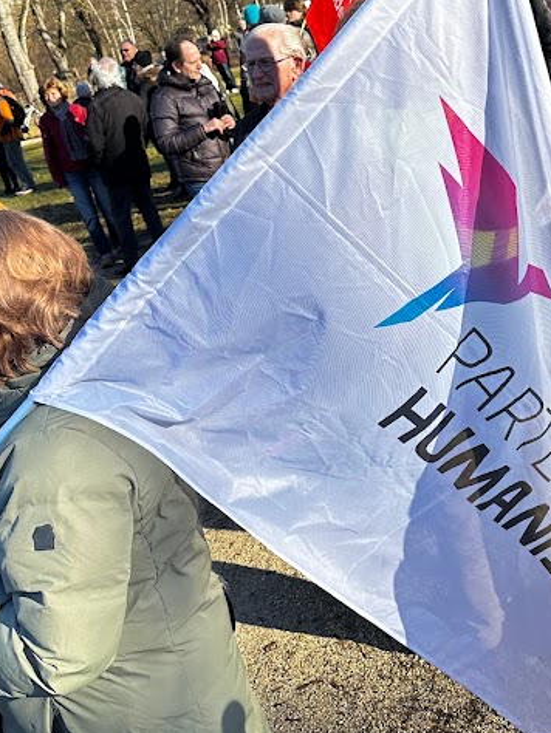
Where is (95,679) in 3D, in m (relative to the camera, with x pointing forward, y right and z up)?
(1.71, -0.31, -0.54)

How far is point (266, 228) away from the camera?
1.61 metres

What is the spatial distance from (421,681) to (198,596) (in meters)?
1.67

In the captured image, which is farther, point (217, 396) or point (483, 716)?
point (483, 716)

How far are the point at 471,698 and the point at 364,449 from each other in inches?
65.2

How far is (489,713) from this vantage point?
300cm

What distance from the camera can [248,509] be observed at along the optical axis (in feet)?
5.92

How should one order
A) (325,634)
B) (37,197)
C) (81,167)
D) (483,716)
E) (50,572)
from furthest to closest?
1. (37,197)
2. (81,167)
3. (325,634)
4. (483,716)
5. (50,572)

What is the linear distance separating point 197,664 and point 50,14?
45.2 meters

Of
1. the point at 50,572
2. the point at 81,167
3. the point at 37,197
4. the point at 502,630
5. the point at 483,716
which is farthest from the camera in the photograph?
the point at 37,197

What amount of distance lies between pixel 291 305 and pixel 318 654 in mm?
2208

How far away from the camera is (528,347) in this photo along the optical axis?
172cm

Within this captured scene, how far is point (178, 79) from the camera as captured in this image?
24.1 feet

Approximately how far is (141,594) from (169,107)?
6165 mm

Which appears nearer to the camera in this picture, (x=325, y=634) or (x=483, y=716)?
(x=483, y=716)

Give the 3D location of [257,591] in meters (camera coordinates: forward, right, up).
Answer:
(4.04, -0.07, -0.94)

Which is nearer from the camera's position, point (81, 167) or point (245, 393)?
point (245, 393)

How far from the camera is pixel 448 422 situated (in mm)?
1788

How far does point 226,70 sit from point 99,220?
36.9ft

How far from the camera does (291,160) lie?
158 cm

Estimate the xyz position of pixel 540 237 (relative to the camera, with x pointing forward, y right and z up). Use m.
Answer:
(1.64, 0.48, 0.23)

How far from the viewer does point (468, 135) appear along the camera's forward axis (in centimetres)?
164

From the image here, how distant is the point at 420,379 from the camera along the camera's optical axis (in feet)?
5.75
